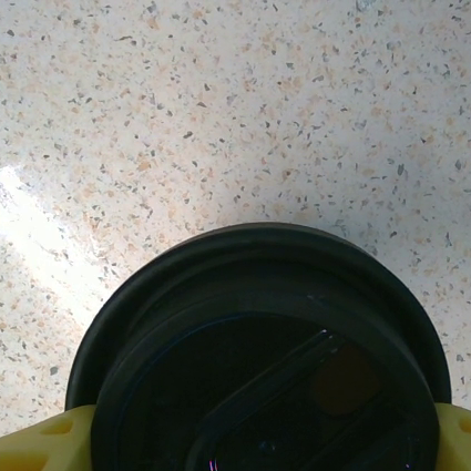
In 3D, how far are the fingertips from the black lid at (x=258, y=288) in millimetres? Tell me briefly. My estimate: 34 mm.
